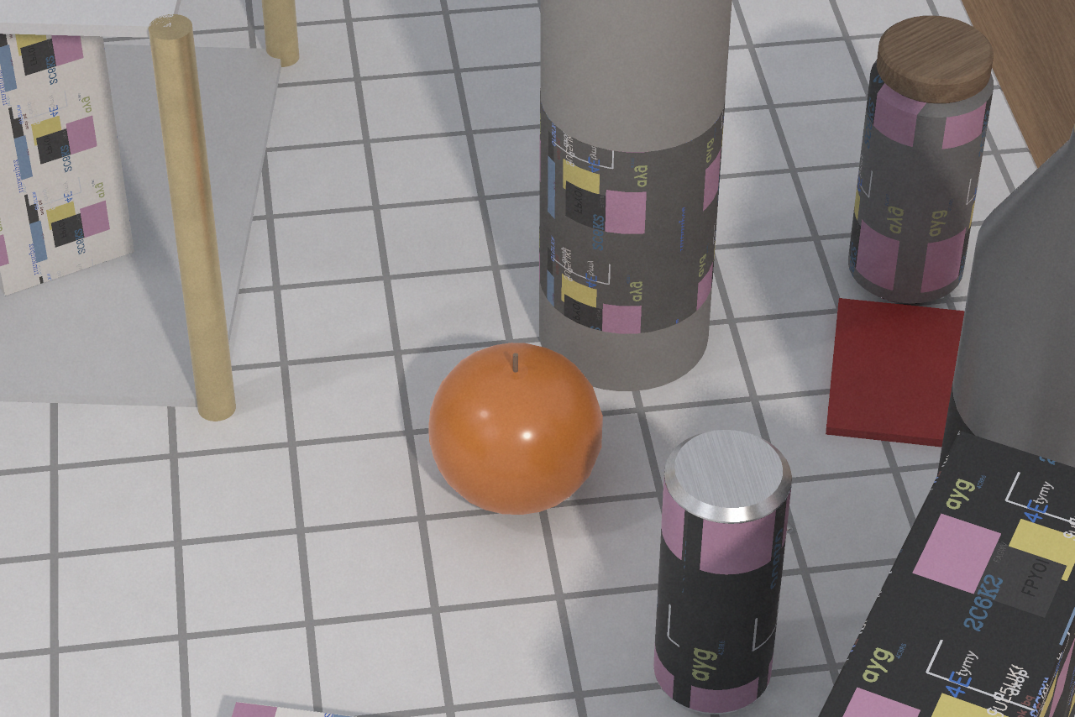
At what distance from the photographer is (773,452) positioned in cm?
103.2

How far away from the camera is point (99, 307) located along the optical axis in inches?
50.60

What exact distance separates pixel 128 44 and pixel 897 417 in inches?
20.68

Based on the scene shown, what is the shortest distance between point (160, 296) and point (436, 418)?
20.8 centimetres

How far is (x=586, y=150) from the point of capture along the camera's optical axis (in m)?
1.150

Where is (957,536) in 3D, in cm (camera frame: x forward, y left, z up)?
(86.5, -14.7, -6.2)

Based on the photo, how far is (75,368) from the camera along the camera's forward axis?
1.252 m

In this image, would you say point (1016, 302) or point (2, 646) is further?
point (2, 646)

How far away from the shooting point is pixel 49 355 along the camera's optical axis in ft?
4.131

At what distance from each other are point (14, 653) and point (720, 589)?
1.078 ft

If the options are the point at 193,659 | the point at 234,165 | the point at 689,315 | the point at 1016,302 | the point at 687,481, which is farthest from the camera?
the point at 234,165

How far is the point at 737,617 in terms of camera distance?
105.2 centimetres

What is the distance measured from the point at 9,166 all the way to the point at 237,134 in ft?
0.592

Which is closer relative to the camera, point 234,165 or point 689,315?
point 689,315

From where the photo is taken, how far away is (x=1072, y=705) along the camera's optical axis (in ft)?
3.118

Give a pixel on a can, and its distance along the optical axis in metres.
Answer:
(720,569), 1.030 metres

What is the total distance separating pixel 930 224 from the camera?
1.252 m

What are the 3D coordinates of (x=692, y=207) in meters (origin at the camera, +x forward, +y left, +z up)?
(1.180, -0.074, 0.072)
